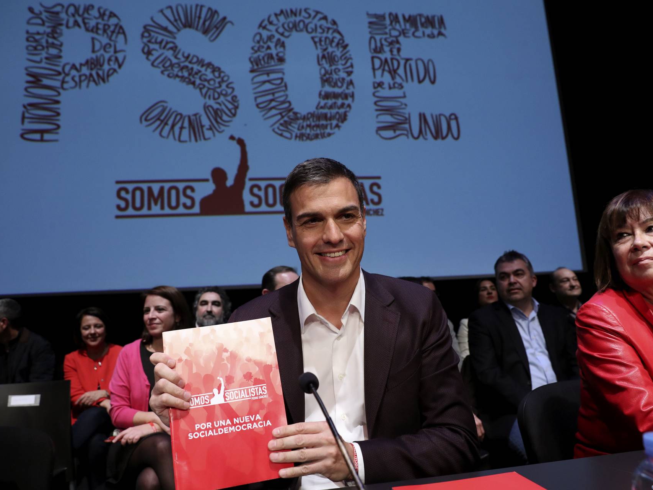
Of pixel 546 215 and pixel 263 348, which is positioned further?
pixel 546 215

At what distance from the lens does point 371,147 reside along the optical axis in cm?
457

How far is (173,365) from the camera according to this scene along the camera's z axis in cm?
114

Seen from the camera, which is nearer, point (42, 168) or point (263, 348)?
point (263, 348)

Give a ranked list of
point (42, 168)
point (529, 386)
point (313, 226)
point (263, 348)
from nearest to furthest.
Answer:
1. point (263, 348)
2. point (313, 226)
3. point (529, 386)
4. point (42, 168)

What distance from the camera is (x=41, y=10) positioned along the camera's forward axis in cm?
434

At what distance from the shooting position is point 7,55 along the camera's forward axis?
430cm

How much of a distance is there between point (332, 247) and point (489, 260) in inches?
133

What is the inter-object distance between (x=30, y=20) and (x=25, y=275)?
2.18 m

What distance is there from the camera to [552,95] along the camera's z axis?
4858mm

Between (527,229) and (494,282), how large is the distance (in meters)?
0.60

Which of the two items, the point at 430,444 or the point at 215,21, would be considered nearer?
the point at 430,444

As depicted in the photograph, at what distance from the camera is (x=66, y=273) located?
420 cm

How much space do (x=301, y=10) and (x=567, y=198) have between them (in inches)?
120

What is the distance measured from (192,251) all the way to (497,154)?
2.92 metres

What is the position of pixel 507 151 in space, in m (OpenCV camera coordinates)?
(1.71, -0.88, 4.71)

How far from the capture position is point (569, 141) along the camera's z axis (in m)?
4.85

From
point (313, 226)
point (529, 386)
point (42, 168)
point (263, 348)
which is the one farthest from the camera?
point (42, 168)

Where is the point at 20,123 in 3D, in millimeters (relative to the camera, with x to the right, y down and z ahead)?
(-2580, -1020, 4274)

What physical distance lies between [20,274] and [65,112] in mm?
1405

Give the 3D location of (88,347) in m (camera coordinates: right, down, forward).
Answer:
(-2.11, 0.91, 4.49)

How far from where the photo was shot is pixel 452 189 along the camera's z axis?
461 cm

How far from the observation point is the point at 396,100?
464 cm
